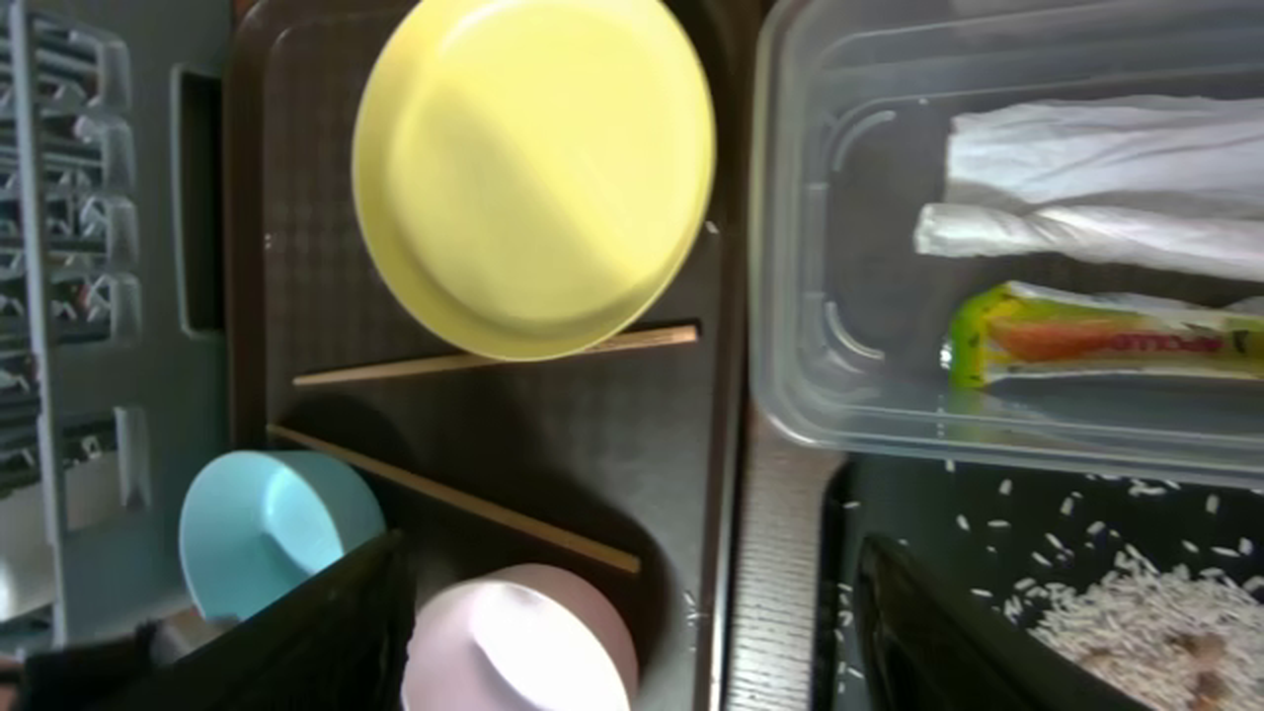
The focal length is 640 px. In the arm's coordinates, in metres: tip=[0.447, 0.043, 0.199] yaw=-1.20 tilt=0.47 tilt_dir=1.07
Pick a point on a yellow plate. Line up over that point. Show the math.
Yellow plate: pixel (534, 151)
Spot straight below the gripper: (769, 401)
Error right in the image ≈ -0.114 m
Error up in the image ≈ 0.117 m
Image right, in the arm's axes = (cos(yaw), sin(yaw)) = (cos(-1.20), sin(-1.20)) = (0.362, -0.932)
Image up, in the arm's axes = (-sin(yaw), cos(yaw)) = (0.932, 0.362)
Move = error right · image right + error up · image up = -0.114 · (0.362, -0.932) + 0.117 · (0.932, 0.362) = (0.068, 0.149) m
Target = tip + move = (0.447, 0.043) + (0.068, 0.149) = (0.515, 0.192) m
Length of the move = √(0.068² + 0.149²) = 0.164 m
Lined up already (within 0.02 m)? 0.164 ≥ 0.02, so no
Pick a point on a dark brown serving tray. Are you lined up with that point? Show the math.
Dark brown serving tray: pixel (589, 441)
Spot straight below the gripper: (769, 401)
Error right in the image ≈ -0.088 m
Error up in the image ≈ -0.025 m
Image right, in the arm's axes = (cos(yaw), sin(yaw)) = (cos(-1.20), sin(-1.20)) = (0.362, -0.932)
Image up, in the arm's axes = (-sin(yaw), cos(yaw)) = (0.932, 0.362)
Move = error right · image right + error up · image up = -0.088 · (0.362, -0.932) + (-0.025) · (0.932, 0.362) = (-0.055, 0.073) m
Target = tip + move = (0.447, 0.043) + (-0.055, 0.073) = (0.392, 0.116) m
Length of the move = √((-0.055)² + 0.073²) = 0.091 m
Lined up (within 0.02 m)? 0.091 ≥ 0.02, so no
